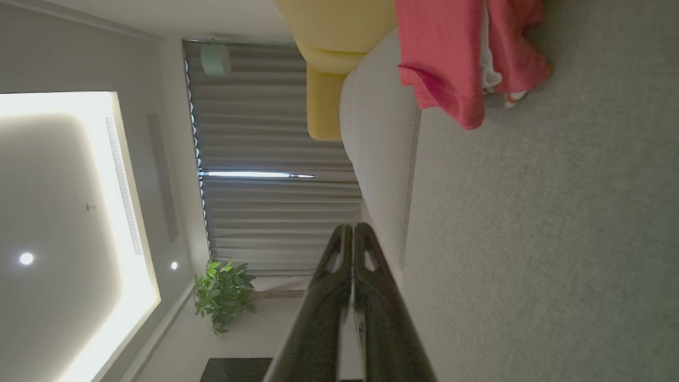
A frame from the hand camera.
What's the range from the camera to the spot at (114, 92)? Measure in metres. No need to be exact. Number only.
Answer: 2.7
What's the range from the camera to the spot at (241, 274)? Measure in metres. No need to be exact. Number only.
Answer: 3.4
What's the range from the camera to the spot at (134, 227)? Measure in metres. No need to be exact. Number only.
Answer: 3.1
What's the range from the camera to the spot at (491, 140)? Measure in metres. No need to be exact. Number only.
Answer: 0.2
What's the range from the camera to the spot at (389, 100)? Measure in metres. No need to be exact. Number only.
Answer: 0.6
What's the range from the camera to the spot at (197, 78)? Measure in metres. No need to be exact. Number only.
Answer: 3.5
